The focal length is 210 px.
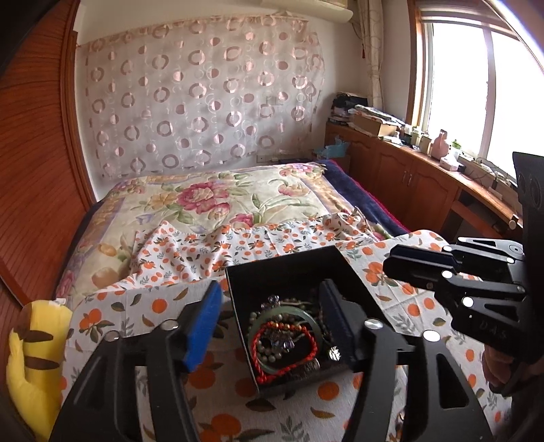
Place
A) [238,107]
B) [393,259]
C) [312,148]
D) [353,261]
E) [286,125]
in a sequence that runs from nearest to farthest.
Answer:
1. [393,259]
2. [353,261]
3. [238,107]
4. [286,125]
5. [312,148]

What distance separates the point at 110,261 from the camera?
0.549 meters

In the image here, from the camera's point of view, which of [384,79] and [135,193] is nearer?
[135,193]

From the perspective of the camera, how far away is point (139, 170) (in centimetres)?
164.2

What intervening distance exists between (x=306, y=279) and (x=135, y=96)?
6.530 feet

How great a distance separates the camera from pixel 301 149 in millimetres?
2025

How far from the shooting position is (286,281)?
0.761 ft

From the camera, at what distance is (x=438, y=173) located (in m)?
0.954

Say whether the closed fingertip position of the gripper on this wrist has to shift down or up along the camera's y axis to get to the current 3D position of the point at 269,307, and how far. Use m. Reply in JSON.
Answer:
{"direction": "down", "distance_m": 0.041}

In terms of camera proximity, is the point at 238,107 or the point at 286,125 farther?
the point at 286,125

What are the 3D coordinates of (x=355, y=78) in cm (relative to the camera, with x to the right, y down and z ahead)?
(91.4, -165.5, 168.2)

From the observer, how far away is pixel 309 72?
61.26 inches

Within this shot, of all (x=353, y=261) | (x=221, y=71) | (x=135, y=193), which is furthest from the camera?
(x=221, y=71)

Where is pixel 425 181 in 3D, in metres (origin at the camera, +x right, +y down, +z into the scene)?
(1.006, -0.324, 1.064)

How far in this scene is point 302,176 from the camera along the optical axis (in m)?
1.198

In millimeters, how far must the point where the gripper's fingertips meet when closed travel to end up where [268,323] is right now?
72

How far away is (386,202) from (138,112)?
222.3 centimetres

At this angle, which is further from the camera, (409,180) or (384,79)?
(384,79)

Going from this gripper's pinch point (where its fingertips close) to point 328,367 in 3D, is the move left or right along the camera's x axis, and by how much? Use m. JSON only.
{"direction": "right", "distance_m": 0.044}

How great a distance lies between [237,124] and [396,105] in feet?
5.014

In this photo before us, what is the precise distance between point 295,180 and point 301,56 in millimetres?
1397

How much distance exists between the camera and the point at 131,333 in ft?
0.606

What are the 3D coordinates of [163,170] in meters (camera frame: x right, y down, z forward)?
(-1.027, -0.582, 1.738)

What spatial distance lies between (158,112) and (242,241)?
154.4 centimetres

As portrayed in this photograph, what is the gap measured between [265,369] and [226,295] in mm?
105

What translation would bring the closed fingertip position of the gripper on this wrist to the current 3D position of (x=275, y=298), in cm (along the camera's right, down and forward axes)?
(0.4, 3.4, 7.7)

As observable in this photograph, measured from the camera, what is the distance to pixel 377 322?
2.79 inches
